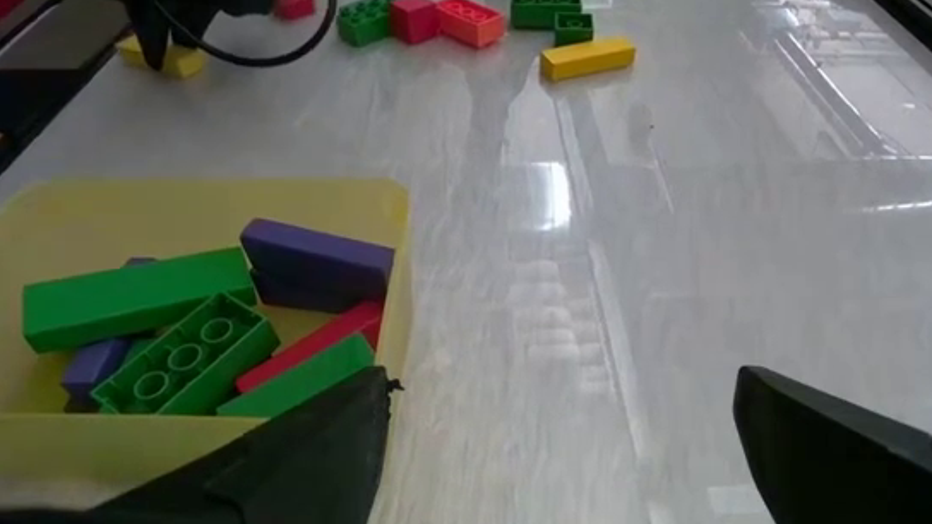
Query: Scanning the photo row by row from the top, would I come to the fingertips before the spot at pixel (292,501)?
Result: Yep
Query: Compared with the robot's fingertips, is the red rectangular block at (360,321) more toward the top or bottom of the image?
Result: Top
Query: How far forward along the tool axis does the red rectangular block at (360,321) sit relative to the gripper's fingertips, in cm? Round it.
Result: 15 cm
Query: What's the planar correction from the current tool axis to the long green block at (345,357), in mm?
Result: Left 78 mm and down 50 mm
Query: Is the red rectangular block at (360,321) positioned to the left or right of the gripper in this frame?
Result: Left
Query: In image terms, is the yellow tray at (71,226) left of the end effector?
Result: Yep
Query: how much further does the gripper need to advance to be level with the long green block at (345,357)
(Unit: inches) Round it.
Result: 5 in
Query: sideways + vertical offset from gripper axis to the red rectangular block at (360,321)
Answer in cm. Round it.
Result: Left 8 cm and down 4 cm
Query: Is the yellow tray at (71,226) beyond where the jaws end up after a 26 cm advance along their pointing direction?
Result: Nope
